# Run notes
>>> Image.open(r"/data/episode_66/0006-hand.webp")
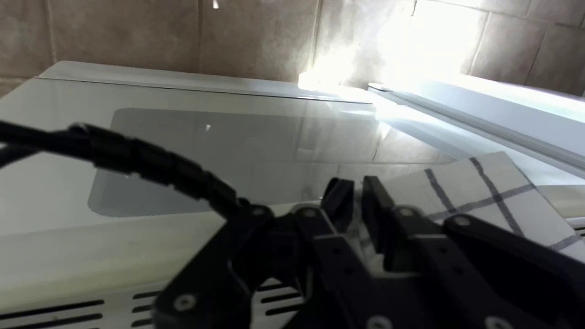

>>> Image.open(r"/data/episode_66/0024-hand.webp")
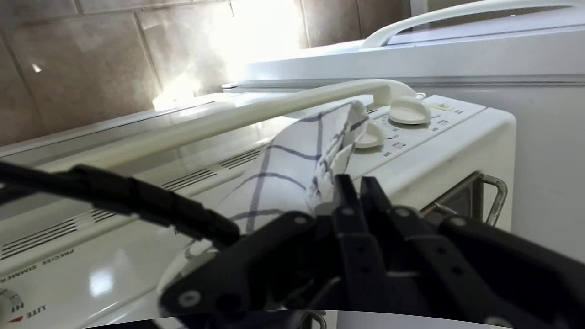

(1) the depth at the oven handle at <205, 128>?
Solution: About 0.306 m.
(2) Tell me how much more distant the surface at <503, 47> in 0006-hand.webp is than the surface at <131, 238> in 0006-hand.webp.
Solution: About 1.029 m.
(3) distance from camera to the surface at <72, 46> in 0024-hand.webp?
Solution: About 0.850 m.
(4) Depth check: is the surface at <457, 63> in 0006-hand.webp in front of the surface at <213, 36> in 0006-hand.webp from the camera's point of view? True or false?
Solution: False.
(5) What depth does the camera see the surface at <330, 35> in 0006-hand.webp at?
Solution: About 0.913 m.
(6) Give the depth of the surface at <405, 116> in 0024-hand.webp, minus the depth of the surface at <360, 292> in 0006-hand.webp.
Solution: 0.319 m.
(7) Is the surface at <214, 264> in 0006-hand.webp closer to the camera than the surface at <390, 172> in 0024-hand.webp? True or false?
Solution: True.
